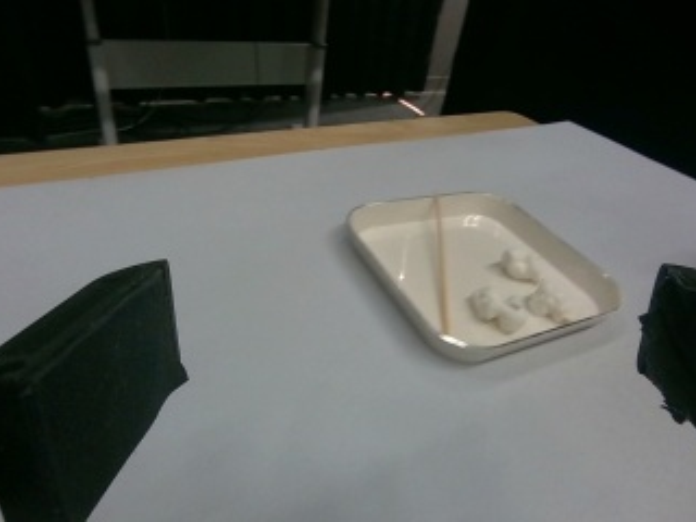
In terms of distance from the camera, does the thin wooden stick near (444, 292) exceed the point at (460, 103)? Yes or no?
No
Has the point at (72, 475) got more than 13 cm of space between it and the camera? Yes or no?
No
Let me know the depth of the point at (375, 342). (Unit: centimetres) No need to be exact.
Approx. 26 cm
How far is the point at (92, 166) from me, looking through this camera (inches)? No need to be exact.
Approx. 16 in
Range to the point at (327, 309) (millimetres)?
Approx. 279 mm
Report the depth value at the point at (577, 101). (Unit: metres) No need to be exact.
Approx. 1.01 m
